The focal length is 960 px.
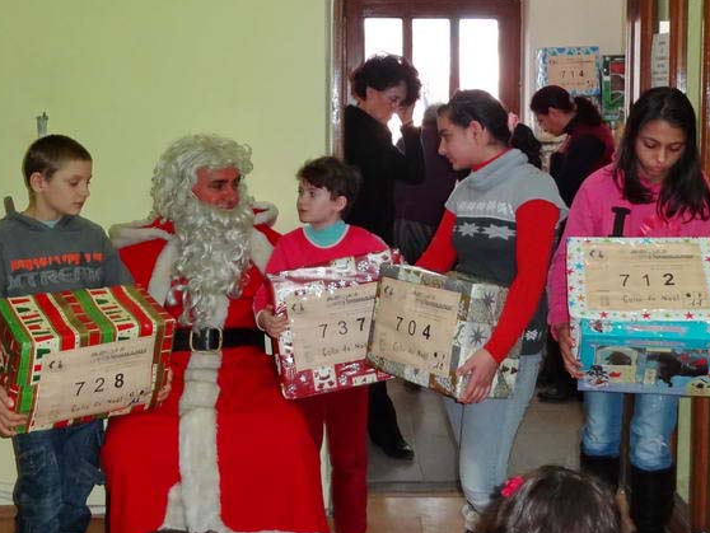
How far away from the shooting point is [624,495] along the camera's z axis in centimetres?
336

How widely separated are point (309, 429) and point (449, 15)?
488 centimetres

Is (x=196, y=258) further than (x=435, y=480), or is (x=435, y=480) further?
(x=435, y=480)

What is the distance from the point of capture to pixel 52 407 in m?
2.34

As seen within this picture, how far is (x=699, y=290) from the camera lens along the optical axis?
225 centimetres

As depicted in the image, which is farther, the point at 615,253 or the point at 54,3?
the point at 54,3

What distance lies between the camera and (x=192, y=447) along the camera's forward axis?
2507 mm

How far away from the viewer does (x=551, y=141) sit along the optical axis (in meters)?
6.84

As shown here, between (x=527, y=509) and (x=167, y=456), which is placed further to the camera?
(x=167, y=456)

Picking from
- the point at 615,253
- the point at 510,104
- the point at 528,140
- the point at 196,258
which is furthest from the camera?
the point at 510,104

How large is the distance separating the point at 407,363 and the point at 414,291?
180 mm

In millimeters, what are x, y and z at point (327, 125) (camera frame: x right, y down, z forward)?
(-91, -471, 3215)

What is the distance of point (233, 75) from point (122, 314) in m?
1.07

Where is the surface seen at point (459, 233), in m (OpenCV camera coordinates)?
(0.27, -0.08, 2.45)

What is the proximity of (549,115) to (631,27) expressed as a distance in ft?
5.16

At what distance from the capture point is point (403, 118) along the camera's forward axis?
3.88 meters

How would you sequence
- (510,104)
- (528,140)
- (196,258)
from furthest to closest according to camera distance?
(510,104) > (528,140) > (196,258)

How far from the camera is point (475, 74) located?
23.2 ft

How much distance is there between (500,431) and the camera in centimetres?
239

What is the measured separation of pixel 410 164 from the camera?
387 cm

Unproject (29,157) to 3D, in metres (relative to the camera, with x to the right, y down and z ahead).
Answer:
(-0.88, -0.30, 2.62)

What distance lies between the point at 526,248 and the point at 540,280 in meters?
0.08

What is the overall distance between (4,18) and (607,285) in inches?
83.5
